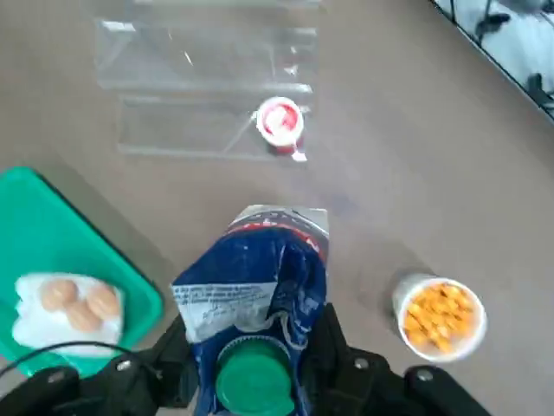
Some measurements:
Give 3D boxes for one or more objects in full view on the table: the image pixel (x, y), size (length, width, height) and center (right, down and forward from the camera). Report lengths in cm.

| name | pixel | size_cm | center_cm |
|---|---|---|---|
| white cup | [411, 285] | [12.5, 11.5, 7.0] | [23.0, 15.3, 49.1] |

